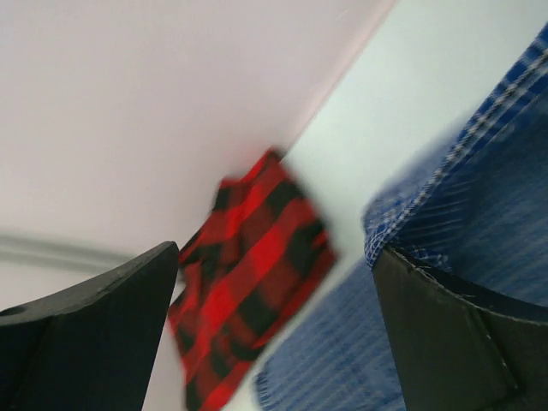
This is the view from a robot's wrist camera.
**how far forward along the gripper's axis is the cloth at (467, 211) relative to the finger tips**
1.3 centimeters

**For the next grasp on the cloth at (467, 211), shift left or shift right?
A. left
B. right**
B

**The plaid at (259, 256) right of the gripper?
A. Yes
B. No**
B

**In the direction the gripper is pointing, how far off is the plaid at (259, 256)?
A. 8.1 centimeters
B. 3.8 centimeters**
A

